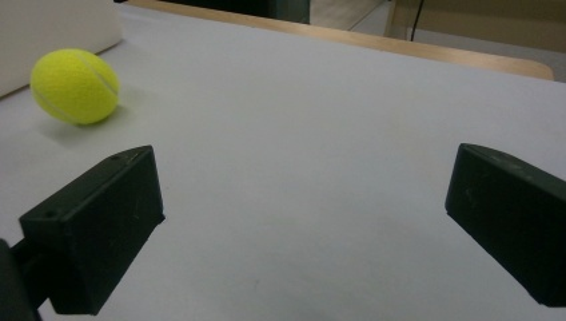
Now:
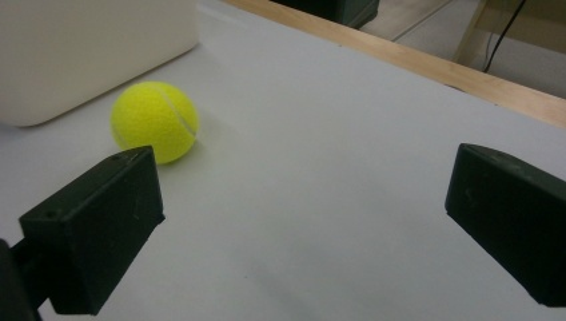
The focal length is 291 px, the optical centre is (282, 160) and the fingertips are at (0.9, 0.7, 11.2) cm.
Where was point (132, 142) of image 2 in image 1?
[53, 98]
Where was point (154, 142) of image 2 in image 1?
[74, 95]
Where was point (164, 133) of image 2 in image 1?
[83, 87]
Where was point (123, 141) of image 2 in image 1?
[44, 99]
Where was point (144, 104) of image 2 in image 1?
[60, 63]
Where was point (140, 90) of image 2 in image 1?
[56, 53]
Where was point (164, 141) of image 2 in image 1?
[84, 94]
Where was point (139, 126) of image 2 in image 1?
[57, 81]
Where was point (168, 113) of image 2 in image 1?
[85, 69]
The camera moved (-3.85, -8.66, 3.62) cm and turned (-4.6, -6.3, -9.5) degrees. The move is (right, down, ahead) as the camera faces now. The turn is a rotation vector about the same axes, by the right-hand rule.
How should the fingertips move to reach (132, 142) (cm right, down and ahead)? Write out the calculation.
In image 1: (53, 98)
Lens distortion: small
Without the rotation = (53, 98) rotated by (4.6, 6.3, 9.5) degrees = (110, 46)
Shift in y = 46 − 142 = -96 px
Pixels from centre = 46 − 160 = -114 px
Depth = (focal length × move down − pixels from centre × move ahead) ÷ shift = (291 × (-8.66) − (-114) × 3.62) ÷ (-96) = (-2520.06 − (-412.68)) ÷ (-96) = -2107.38 ÷ (-96) = 22.0 cm
Right of the camera = (x − centre x) × depth ÷ focal length = (132 − 282) × 22.0 ÷ 291 = -11.3 cm
Down from the camera = (y − centre y) × depth ÷ focal length = (142 − 160) × 22.0 ÷ 291 = -1.4 cm
From the fingertips = (right, down, depth) − fingertips = (-11.3, -1.4, 22.0) − (0.9, 0.7, 11.2) = (-12.2, -2.1, 10.8) cm
Between the fingers? no
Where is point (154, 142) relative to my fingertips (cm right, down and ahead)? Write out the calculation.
In image 1: (74, 95)
Lens distortion: small
Without the rotation = (74, 95) rotated by (4.6, 6.3, 9.5) degrees = (129, 45)
Shift in y = 45 − 142 = -97 px
Pixels from centre = 45 − 160 = -115 px
Depth = (focal length × move down − pixels from centre × move ahead) ÷ shift = (291 × (-8.66) − (-115) × 3.62) ÷ (-97) = (-2520.06 − (-416.3)) ÷ (-97) = -2103.76 ÷ (-97) = 21.7 cm
Right of the camera = (x − centre x) × depth ÷ focal length = (154 − 282) × 21.7 ÷ 291 = -9.5 cm
Down from the camera = (y − centre y) × depth ÷ focal length = (142 − 160) × 21.7 ÷ 291 = -1.3 cm
From the fingertips = (right, down, depth) − fingertips = (-9.5, -1.3, 21.7) − (0.9, 0.7, 11.2) = (-10.4, -2.0, 10.5) cm
Between the fingers? no
